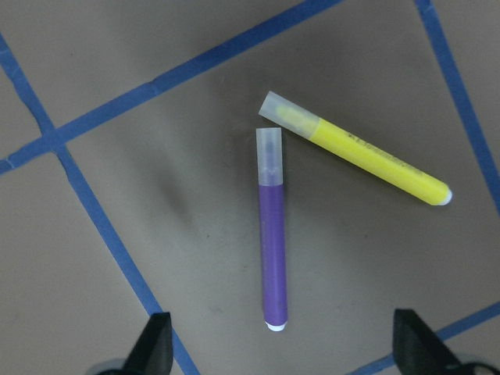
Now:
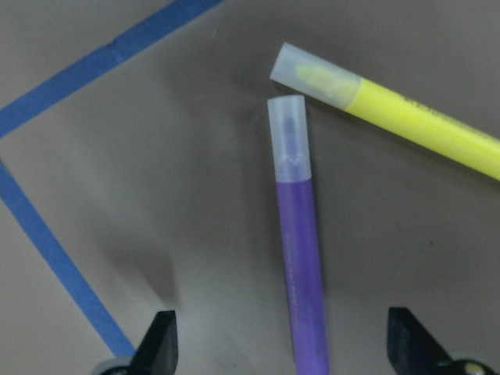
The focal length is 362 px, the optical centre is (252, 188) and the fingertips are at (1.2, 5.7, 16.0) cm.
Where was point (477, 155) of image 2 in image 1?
[397, 177]
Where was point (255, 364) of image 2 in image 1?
[235, 311]
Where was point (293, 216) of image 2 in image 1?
[268, 209]
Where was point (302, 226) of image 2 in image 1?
[274, 216]
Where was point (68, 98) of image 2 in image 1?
[119, 116]
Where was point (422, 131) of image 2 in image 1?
[359, 158]
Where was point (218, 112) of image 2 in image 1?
[221, 134]
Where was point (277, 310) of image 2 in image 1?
[253, 273]
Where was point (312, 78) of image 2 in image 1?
[287, 116]
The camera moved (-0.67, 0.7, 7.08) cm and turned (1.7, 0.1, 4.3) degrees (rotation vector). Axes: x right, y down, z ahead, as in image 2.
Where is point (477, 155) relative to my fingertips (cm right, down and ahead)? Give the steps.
Same point in image 1: (397, 177)
Lens distortion: small
With the camera's turn undone = (397, 177) rotated by (-1.7, -0.1, -4.3) degrees = (395, 177)
Disparity in x = 395 − 477 = -82 px
Pixels from centre = 395 − 252 = 143 px
Depth = (focal length × move right − pixels from centre × move ahead) / disparity = (362 × (-0.67) − 143 × 7.08) / (-82) = (-242.54 − 1012.44) / (-82) = -1254.98 / (-82) = 15.3 cm
Right of the camera = (x − centre x) × depth / focal length = (477 − 252) × 15.3 / 362 = 9.5 cm
Down from the camera = (y − centre y) × depth / focal length = (155 − 188) × 15.3 / 362 = -1.4 cm
From the fingertips = (right, down, depth) − fingertips = (9.5, -1.4, 15.3) − (1.2, 5.7, 16.0) = (8.3, -7.1, -0.7) cm
Between the fingers? no
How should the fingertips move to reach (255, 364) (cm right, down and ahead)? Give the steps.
Same point in image 1: (235, 311)
Lens distortion: small
With the camera's turn undone = (235, 311) rotated by (-1.7, -0.1, -4.3) degrees = (244, 324)
Disparity in y = 324 − 364 = -40 px
Pixels from centre = 324 − 188 = 136 px
Depth = (focal length × move down − pixels from centre × move ahead) / disparity = (362 × 0.7 − 136 × 7.08) / (-40) = (253.4 − 962.88) / (-40) = -709.48 / (-40) = 17.7 cm
Right of the camera = (x − centre x) × depth / focal length = (255 − 252) × 17.7 / 362 = 0.1 cm
Down from the camera = (y − centre y) × depth / focal length = (364 − 188) × 17.7 / 362 = 8.6 cm
From the fingertips = (right, down, depth) − fingertips = (0.1, 8.6, 17.7) − (1.2, 5.7, 16.0) = (-1.1, 2.9, 1.7) cm
Between the fingers? no
